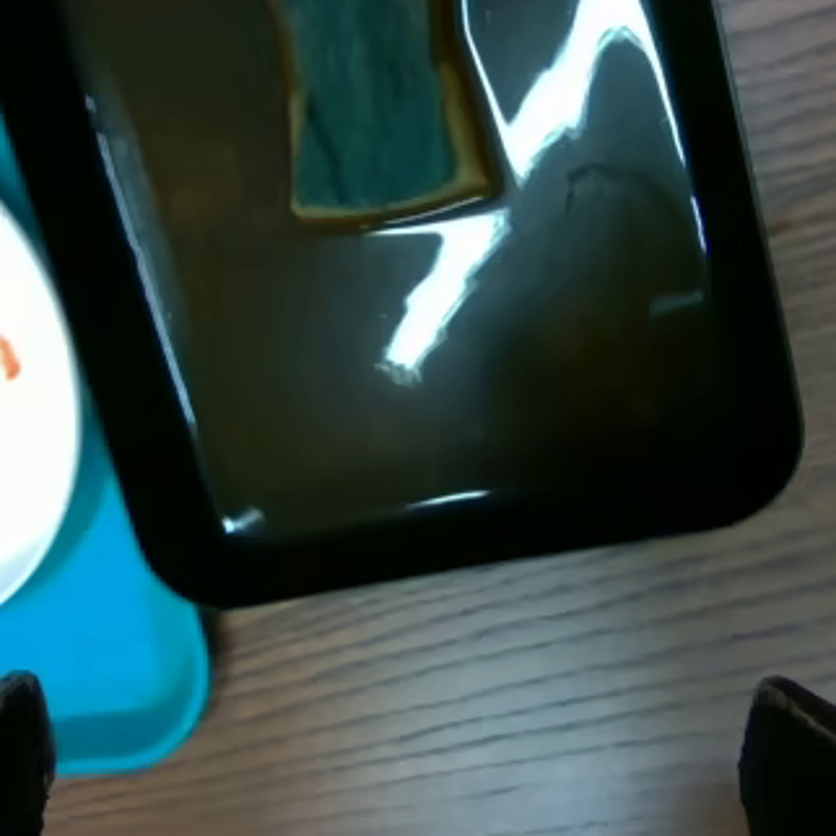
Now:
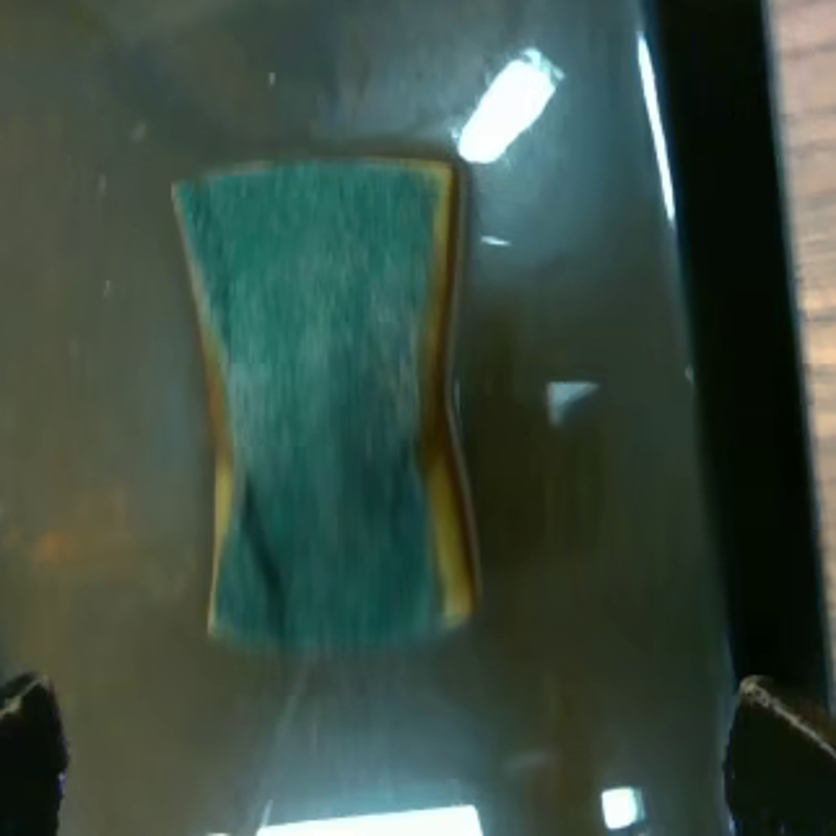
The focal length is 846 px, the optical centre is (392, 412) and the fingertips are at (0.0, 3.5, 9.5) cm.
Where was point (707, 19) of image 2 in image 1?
out of view
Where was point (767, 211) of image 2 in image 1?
out of view
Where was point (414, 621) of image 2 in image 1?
[432, 172]
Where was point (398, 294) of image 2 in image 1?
out of view
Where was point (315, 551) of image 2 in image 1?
[357, 124]
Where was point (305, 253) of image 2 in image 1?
out of view
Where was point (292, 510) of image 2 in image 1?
[338, 99]
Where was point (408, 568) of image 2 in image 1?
[424, 134]
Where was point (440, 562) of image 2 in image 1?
[451, 136]
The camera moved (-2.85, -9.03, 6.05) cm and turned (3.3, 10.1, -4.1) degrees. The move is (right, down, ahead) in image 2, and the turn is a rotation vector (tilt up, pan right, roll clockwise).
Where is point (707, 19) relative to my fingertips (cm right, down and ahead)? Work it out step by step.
In image 1: out of view, so can't triangulate
Depth by eye ≈ 15.1 cm
Right of the camera = (x - centre x) · depth / focal length = (707 - 392) · 15.1 / 846 = 5.6 cm
Down from the camera = (y - centre y) · depth / focal length = (19 - 412) · 15.1 / 846 = -7.0 cm
Offset = (right, down, depth) - fingertips = (5.6, -7.0, 15.1) - (0.0, 3.5, 9.5) = (5.6, -10.5, 5.6) cm
Would the fingertips close on that exact spot? no
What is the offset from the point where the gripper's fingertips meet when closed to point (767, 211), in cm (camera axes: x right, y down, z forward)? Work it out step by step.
In image 1: out of view, so can't triangulate
Depth by eye ≈ 14.4 cm
Right of the camera = (x - centre x) · depth / focal length = (767 - 392) · 14.4 / 846 = 6.4 cm
Down from the camera = (y - centre y) · depth / focal length = (211 - 412) · 14.4 / 846 = -3.4 cm
Offset = (right, down, depth) - fingertips = (6.4, -3.4, 14.4) - (0.0, 3.5, 9.5) = (6.4, -6.9, 4.9) cm
Would the fingertips close on that exact spot? no
